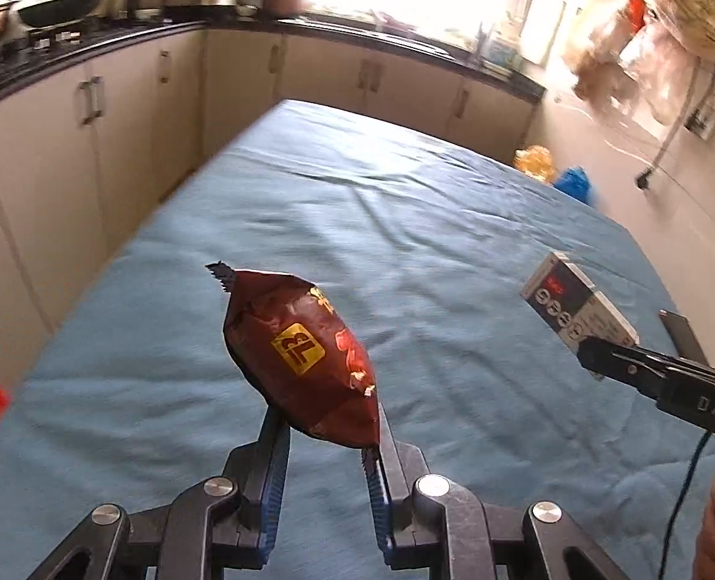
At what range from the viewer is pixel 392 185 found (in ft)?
1.363

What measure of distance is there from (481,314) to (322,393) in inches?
8.87

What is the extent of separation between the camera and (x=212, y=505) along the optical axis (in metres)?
0.066

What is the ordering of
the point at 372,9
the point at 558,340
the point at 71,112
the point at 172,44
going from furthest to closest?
the point at 372,9
the point at 172,44
the point at 71,112
the point at 558,340

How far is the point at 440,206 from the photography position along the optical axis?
41.1 cm

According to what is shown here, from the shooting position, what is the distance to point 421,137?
58.4cm

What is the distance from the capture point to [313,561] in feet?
0.447

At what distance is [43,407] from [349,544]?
177 mm

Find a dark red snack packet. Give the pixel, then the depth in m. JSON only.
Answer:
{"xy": [301, 360], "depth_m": 0.098}

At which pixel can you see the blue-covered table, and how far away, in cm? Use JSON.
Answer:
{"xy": [390, 229], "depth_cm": 34.7}

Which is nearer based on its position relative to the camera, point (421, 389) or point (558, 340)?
point (421, 389)

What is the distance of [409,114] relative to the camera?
1445 mm

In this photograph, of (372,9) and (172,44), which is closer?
(172,44)

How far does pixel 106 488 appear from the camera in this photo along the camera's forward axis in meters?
0.129

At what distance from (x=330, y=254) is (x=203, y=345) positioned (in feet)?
0.421

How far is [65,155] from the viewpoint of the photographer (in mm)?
718

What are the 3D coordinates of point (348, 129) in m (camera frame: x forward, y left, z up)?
(0.523, 0.010, 0.238)

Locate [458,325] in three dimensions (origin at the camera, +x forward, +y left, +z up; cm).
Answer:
(27.5, -7.6, -2.6)

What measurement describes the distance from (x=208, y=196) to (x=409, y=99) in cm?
134.2
